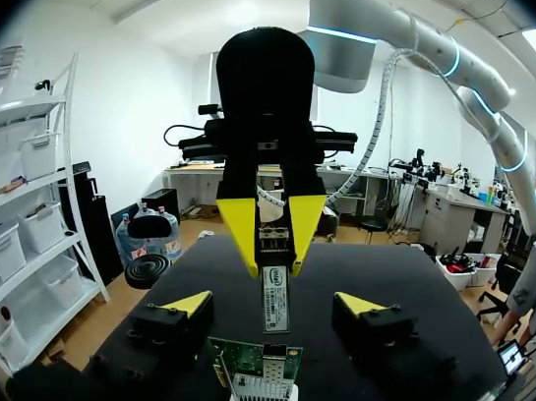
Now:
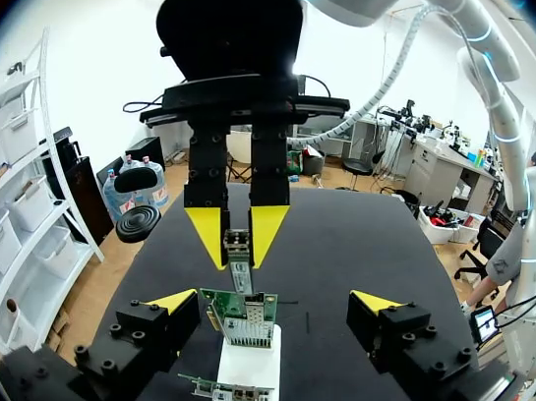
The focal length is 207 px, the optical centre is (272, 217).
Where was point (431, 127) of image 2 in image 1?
[441, 173]
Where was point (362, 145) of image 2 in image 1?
[375, 202]
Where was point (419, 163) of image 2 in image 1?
[432, 213]
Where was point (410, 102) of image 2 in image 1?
[420, 151]
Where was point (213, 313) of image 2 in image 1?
[222, 366]
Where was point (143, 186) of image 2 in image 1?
[156, 234]
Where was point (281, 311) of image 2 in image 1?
[299, 369]
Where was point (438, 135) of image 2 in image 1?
[448, 181]
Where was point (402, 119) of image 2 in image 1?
[413, 170]
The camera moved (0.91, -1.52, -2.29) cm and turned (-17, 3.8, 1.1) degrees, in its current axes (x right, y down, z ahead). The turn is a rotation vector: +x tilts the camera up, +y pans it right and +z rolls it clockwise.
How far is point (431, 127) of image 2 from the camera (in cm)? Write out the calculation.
Same point in image 1: (441, 173)
Lens distortion: too large to triangulate
Estimated depth ≈ 148.8 cm
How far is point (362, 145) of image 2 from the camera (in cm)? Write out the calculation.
Same point in image 1: (375, 202)
Lens distortion: too large to triangulate
Estimated depth ≈ 249.8 cm
